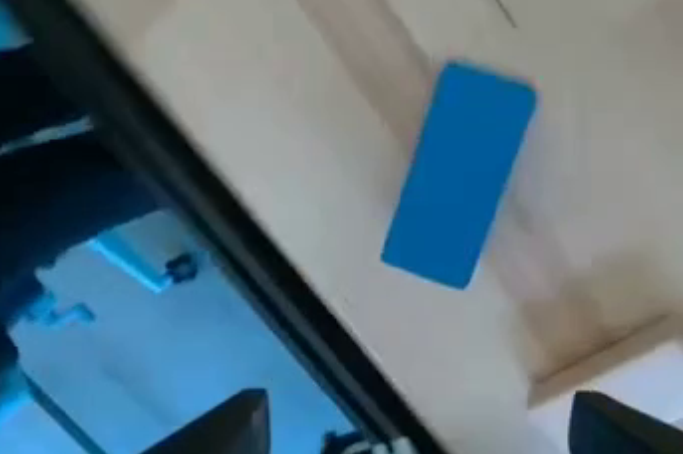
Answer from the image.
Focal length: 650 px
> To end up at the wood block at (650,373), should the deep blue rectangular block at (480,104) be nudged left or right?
Right.
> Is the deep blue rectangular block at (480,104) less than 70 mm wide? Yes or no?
Yes.
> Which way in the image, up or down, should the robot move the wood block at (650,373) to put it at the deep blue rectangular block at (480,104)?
Up.
